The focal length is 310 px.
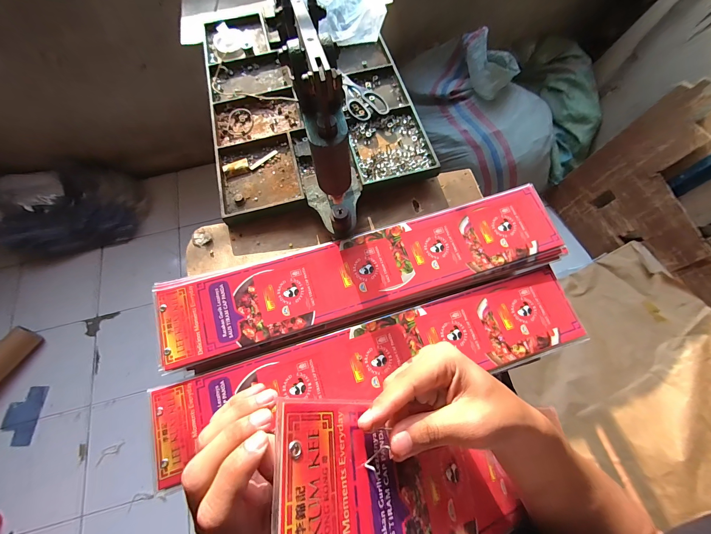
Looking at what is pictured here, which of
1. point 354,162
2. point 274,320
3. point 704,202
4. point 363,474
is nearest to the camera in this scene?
point 363,474

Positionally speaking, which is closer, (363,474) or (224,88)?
(363,474)

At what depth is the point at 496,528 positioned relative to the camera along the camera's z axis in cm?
28.4

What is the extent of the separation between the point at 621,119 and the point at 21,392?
255.3 cm

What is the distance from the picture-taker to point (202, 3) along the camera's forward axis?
803 mm

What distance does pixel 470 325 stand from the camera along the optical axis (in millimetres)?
426

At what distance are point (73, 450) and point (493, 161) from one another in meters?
1.825

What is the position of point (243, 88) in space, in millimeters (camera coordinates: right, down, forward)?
(-221, -353, 605)

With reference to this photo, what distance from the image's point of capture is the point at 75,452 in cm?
108.8

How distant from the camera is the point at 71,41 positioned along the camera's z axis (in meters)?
1.052

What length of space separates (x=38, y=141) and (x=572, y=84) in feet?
7.383

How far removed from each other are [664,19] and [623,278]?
2.917 feet

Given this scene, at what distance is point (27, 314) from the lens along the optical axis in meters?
1.276

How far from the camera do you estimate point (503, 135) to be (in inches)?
43.24

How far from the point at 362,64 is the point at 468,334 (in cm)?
55.9

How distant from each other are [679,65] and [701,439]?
1186 mm

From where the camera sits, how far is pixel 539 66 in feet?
4.344

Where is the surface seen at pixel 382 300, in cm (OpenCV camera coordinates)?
(3.8, 4.6, 42.7)

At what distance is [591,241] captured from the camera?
1.227m

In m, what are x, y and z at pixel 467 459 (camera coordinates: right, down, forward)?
(0.105, 0.180, 0.287)

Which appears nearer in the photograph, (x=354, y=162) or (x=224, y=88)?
(x=354, y=162)

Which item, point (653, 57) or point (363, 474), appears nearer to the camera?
point (363, 474)

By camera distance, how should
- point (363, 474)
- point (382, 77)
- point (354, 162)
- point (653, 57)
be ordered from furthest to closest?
1. point (653, 57)
2. point (382, 77)
3. point (354, 162)
4. point (363, 474)
